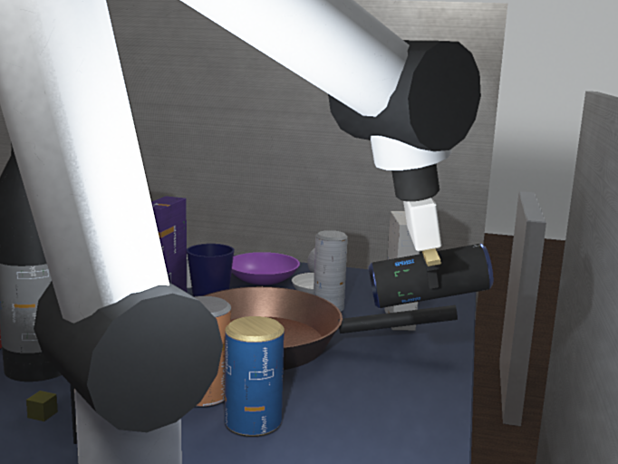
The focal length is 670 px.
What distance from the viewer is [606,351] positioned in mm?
834

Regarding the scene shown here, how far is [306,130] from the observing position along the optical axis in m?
1.50

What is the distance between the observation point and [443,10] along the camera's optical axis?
1366 millimetres

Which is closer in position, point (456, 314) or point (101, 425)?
point (101, 425)

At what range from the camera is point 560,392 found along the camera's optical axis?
1.16 metres

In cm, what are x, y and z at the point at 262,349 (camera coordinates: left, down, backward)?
(5.1, 12.7, -73.1)

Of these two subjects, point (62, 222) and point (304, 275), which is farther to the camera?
point (304, 275)

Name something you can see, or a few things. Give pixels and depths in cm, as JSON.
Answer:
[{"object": "cube", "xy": [42, 406], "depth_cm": 77.6}, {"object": "bowl", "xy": [264, 266], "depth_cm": 132.6}]

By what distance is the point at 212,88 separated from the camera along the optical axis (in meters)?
1.53

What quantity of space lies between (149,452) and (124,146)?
0.788 feet

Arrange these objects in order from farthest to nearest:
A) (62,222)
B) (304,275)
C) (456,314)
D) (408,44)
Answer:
(304,275) > (456,314) > (408,44) > (62,222)

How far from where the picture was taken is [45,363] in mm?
871

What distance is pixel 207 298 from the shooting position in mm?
836

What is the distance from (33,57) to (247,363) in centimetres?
41.5

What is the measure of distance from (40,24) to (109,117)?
7.0cm

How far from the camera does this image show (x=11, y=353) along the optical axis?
0.86m

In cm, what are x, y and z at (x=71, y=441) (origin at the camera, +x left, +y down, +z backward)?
(26.0, 22.9, -74.3)

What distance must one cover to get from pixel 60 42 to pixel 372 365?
0.65 m
